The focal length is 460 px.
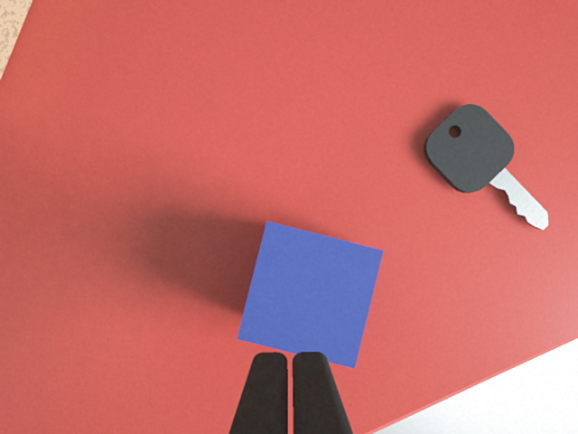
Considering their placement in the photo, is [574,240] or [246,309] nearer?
[246,309]

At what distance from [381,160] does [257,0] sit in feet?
0.212

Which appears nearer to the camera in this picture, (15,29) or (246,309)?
(246,309)

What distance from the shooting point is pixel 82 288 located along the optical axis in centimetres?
14.2

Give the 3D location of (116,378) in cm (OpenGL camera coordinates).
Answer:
(-5.3, -5.0, -14.2)

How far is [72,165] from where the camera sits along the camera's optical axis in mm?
144

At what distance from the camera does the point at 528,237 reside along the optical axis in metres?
0.146

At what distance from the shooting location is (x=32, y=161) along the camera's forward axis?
0.470 ft

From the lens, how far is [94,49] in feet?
0.475

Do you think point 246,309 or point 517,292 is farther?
point 517,292

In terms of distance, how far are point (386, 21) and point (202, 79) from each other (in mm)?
61

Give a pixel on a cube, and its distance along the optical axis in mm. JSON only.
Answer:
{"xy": [310, 294], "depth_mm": 114}

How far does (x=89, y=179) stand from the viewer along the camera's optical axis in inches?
5.65

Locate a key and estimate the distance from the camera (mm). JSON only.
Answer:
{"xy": [480, 160], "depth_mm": 143}

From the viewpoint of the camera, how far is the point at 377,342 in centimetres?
14.4

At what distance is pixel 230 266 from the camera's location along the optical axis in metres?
0.143

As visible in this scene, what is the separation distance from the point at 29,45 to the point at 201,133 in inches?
2.40

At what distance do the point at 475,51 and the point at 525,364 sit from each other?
2.659 feet

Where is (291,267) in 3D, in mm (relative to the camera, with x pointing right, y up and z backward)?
(1, -12, -114)
